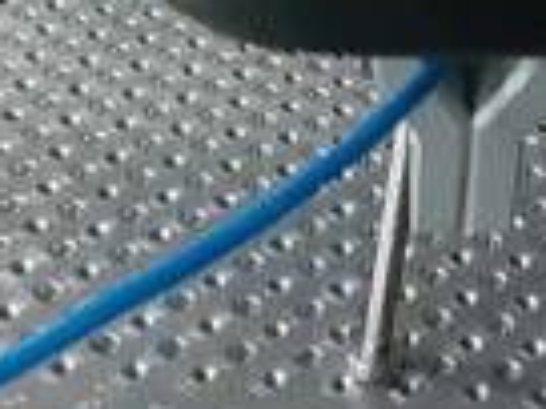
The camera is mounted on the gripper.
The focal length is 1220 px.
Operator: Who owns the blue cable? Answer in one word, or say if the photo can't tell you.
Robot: Unknown
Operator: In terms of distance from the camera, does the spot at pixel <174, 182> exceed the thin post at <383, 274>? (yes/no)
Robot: yes
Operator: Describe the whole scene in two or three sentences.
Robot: A blue cable runs diagonally across the view, above a shiny grey metal surface covered in a regular pattern of small round dots. On the right, a thin metal post stands next to grey gripper-like parts. A dark, blurry shape covers part of the top edge.
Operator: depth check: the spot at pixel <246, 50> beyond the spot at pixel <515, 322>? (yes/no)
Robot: yes
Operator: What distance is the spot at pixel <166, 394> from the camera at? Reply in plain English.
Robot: Its depth is about 13.8 inches.
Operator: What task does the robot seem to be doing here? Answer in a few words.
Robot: Possibly handling or routing a cable
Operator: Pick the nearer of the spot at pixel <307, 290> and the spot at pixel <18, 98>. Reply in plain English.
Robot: The spot at pixel <307, 290> is closer to the camera.
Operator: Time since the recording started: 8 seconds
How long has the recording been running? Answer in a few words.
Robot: 8 seconds
